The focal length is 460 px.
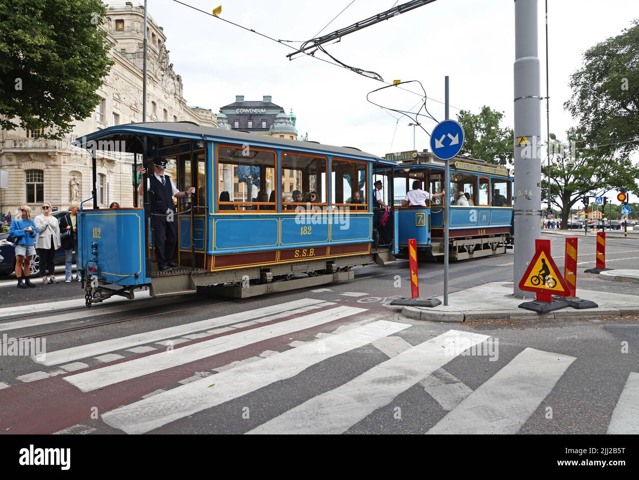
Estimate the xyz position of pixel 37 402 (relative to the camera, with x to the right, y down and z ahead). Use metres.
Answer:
(-2.46, 1.41, 4.02)

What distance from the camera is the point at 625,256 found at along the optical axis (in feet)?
55.8

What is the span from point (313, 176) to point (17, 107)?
12.4 meters

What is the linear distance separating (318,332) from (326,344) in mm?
657

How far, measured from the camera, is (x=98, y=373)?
4.76 metres

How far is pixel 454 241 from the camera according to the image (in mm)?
15324

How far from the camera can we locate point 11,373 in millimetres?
4766

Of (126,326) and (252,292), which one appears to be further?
(252,292)

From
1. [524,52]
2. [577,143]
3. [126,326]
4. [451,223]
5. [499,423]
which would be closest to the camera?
[499,423]

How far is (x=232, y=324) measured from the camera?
6.81 meters

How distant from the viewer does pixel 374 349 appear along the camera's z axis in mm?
5492

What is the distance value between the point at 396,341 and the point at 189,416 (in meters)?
2.97

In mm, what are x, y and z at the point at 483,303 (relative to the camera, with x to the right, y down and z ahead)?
(2828, 1087, 7877)

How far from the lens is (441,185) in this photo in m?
15.0

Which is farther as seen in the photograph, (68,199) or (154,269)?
(68,199)

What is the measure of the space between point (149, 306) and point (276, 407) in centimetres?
512

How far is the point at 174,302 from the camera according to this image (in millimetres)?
8626

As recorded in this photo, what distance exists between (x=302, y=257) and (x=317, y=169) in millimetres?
2009

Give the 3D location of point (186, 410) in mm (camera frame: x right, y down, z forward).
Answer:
(-1096, 1409, 3790)

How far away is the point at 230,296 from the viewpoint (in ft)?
29.9

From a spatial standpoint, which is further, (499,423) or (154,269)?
(154,269)

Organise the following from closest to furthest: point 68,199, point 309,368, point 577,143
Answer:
point 309,368 < point 68,199 < point 577,143

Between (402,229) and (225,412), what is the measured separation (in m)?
11.2
